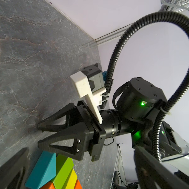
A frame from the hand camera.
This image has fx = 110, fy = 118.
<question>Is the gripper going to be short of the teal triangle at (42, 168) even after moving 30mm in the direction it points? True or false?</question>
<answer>true</answer>
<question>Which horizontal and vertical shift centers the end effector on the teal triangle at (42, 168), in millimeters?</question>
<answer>Move the gripper 60mm to the left and 93mm down.</answer>
